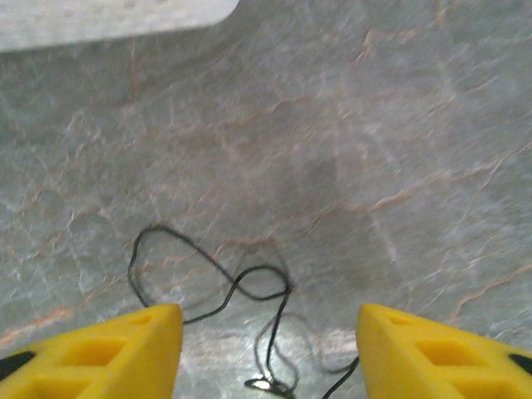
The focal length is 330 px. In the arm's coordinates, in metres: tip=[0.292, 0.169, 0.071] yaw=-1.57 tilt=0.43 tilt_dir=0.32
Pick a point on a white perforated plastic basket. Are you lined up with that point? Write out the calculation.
White perforated plastic basket: pixel (32, 24)
Going straight down, the gripper lands at: (288, 268)
Offset right in the picture ≈ -0.116 m
Offset up in the picture ≈ 0.112 m
Picture right, in the arm's axes = (cos(yaw), sin(yaw)) = (cos(-1.57), sin(-1.57)) = (0.001, -1.000)
Picture up, in the arm's axes = (-sin(yaw), cos(yaw)) = (1.000, 0.001)
Move = offset right · picture right + offset up · picture up = -0.116 · (0.001, -1.000) + 0.112 · (1.000, 0.001) = (0.112, 0.116) m
New position = tip + move = (0.292, 0.169) + (0.112, 0.116) = (0.404, 0.285) m
Distance to move = √(0.112² + 0.116²) = 0.161 m
Lined up (within 0.02 m)? 0.161 ≥ 0.02, so no
